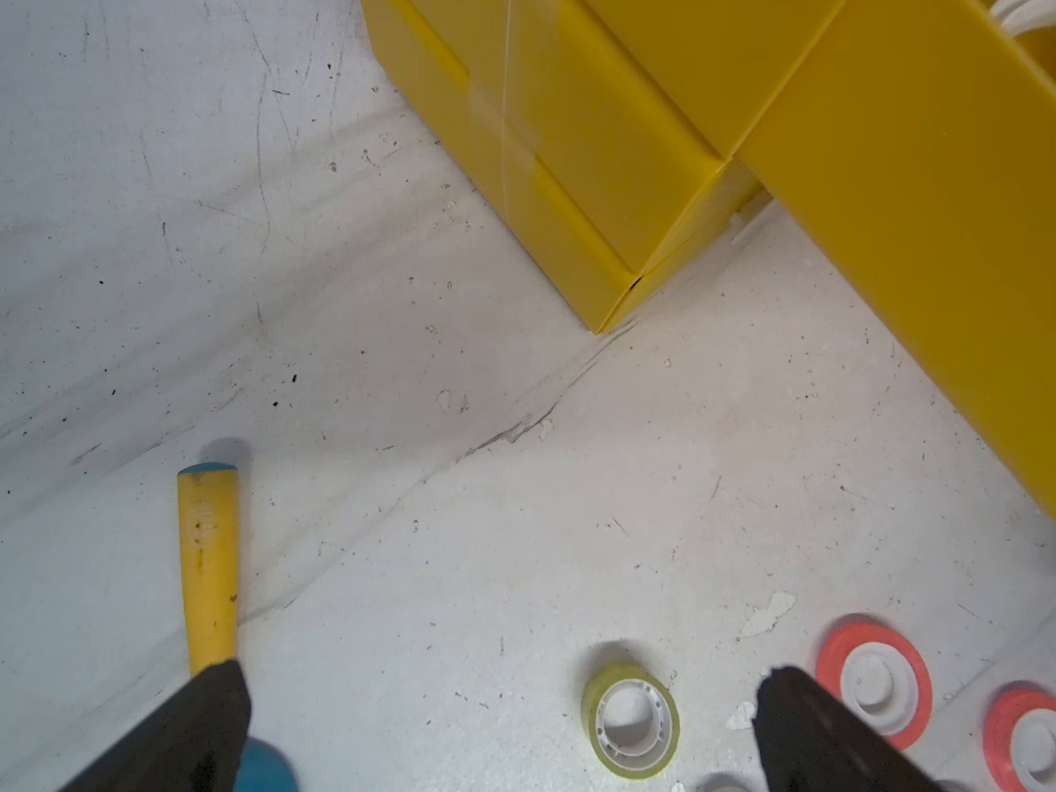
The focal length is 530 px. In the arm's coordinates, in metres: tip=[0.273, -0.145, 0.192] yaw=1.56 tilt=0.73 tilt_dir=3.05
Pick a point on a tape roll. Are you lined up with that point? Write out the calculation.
Tape roll: pixel (628, 709)
Going straight down, the gripper lands at: (485, 602)
Gap right in the image ≈ 0.070 m
Gap up in the image ≈ -0.047 m
Image right, in the arm's axes = (cos(yaw), sin(yaw)) = (cos(1.56), sin(1.56)) = (0.011, 1.000)
Image up, in the arm's axes = (-sin(yaw), cos(yaw)) = (-1.000, 0.011)
Move = gap right × image right + gap up × image up = 0.070 × (0.011, 1.000) + (-0.047) × (-1.000, 0.011) = (0.048, 0.069) m
Goal = tip + move = (0.273, -0.145) + (0.048, 0.069) = (0.321, -0.076) m
Distance to move = √(0.048² + 0.069²) = 0.084 m
Lined up (within 0.02 m)? 0.084 ≥ 0.02, so no
